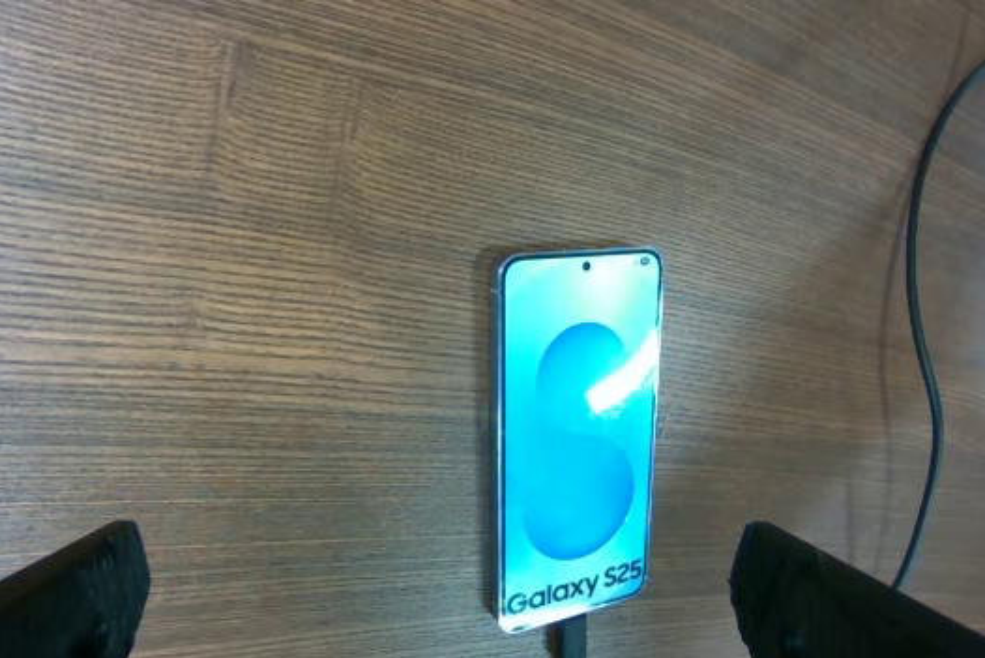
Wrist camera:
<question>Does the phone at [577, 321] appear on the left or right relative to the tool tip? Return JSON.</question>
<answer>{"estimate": "right"}</answer>
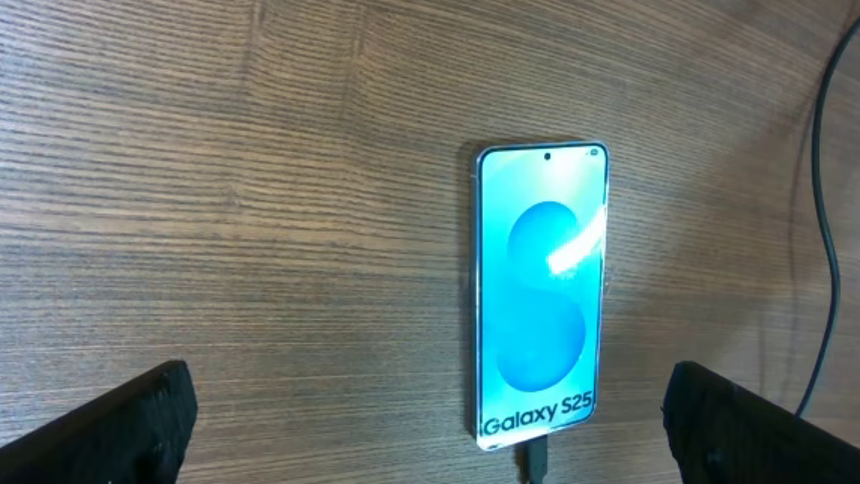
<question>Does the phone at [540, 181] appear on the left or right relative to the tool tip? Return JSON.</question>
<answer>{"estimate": "right"}</answer>
